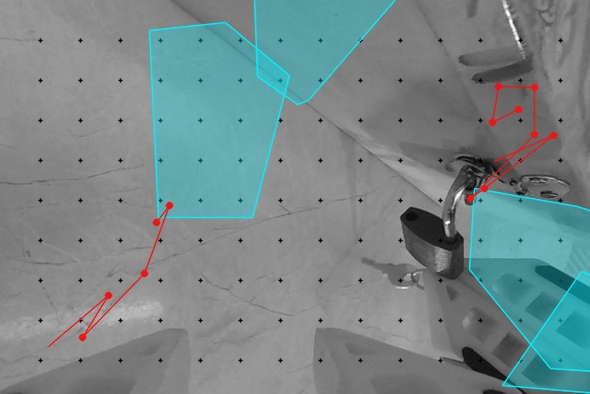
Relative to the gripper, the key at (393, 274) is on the right.
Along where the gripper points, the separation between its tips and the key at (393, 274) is 13 centimetres.
